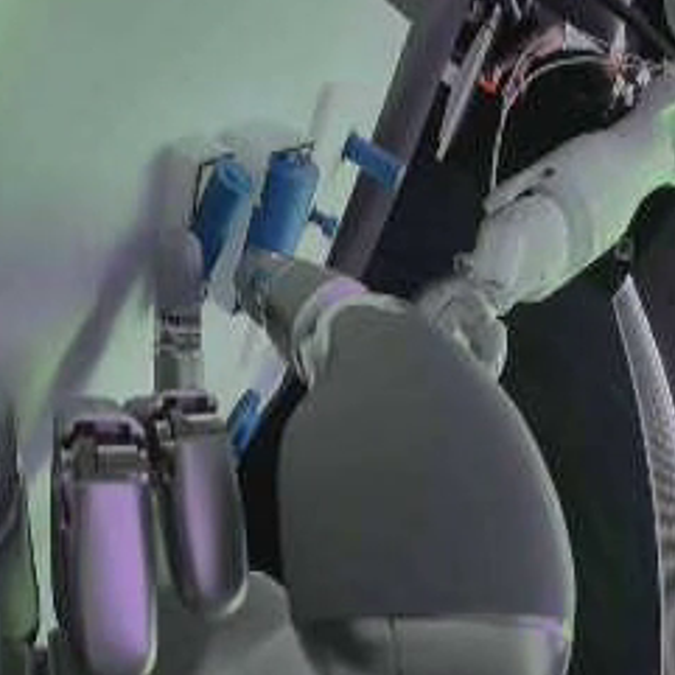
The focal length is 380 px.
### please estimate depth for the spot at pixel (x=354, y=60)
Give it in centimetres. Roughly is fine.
22 centimetres.

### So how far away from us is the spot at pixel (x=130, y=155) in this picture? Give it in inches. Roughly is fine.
4 inches.

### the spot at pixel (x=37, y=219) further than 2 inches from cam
Yes.

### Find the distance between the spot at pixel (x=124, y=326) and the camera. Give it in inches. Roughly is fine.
5 inches.

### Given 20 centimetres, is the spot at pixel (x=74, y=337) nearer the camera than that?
Yes.

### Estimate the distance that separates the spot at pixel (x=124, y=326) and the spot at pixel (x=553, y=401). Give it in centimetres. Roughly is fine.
179 centimetres.

